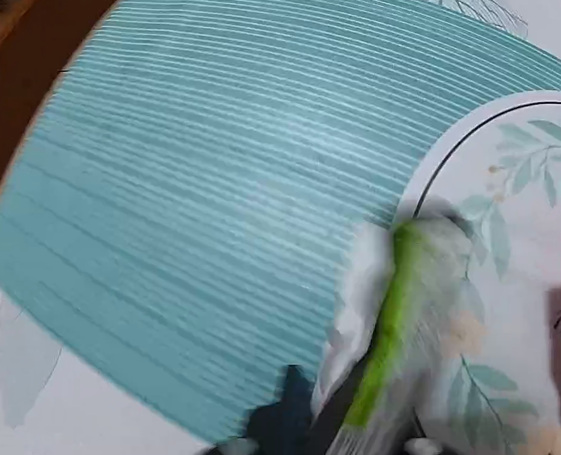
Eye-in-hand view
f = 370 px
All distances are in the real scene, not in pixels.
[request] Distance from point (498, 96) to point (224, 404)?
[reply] Around 17.2 cm, point to point.
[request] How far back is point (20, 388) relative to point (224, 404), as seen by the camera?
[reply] I'd say 2.1 cm.
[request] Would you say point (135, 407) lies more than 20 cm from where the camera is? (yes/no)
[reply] no
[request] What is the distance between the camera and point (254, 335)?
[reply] Its depth is about 13.2 cm.
